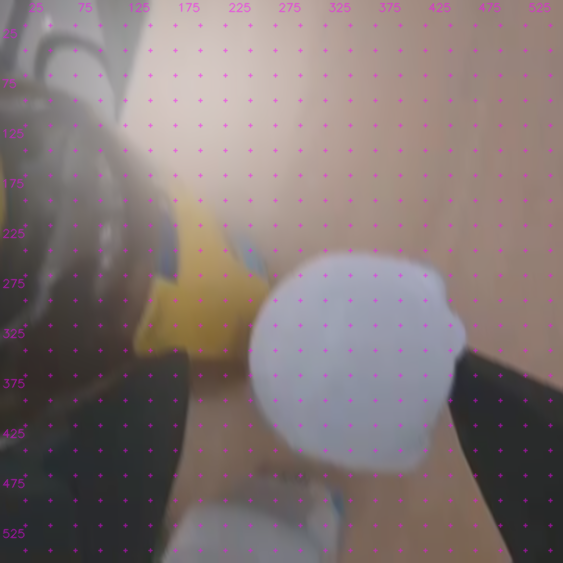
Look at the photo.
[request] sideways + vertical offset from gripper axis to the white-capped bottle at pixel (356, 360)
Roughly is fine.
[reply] 0.01 m to the right, 0.01 m up
